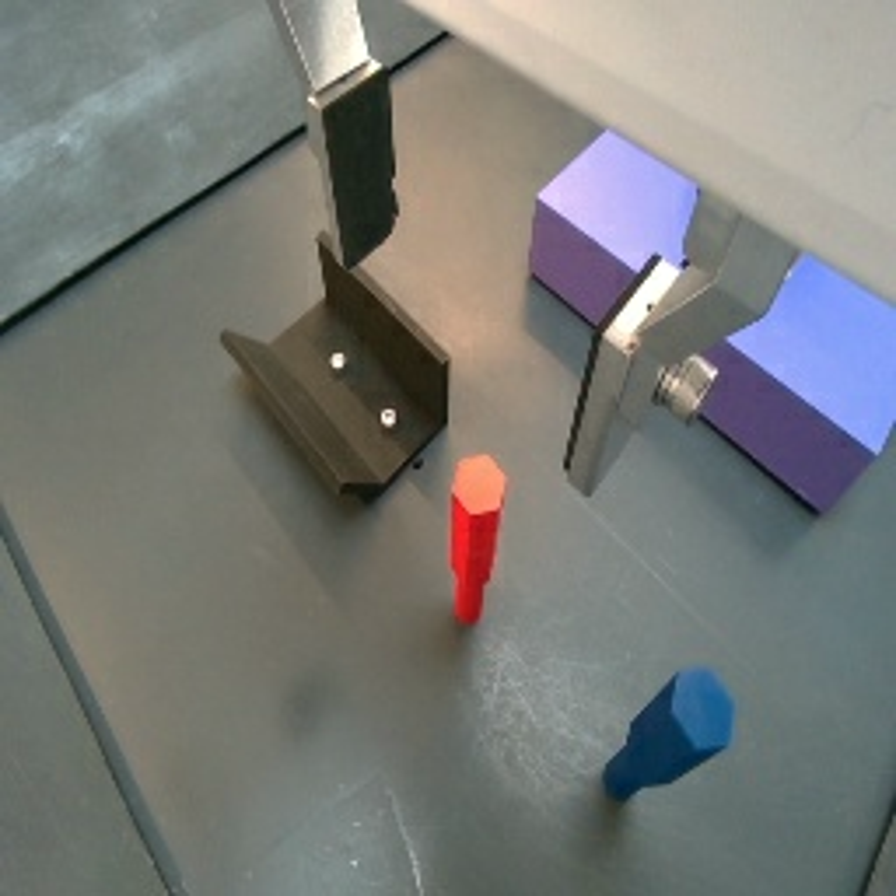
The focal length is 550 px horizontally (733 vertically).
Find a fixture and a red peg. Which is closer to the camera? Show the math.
Fixture: pixel (344, 390), depth ≈ 36.4 cm
Red peg: pixel (474, 537), depth ≈ 22.9 cm
Compare the depths: 22.9 < 36.4
Closer to the camera: red peg
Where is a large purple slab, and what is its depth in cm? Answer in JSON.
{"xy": [614, 222], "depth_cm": 36.3}
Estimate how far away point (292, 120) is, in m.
0.49
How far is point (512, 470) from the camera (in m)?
0.34
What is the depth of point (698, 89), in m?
0.06
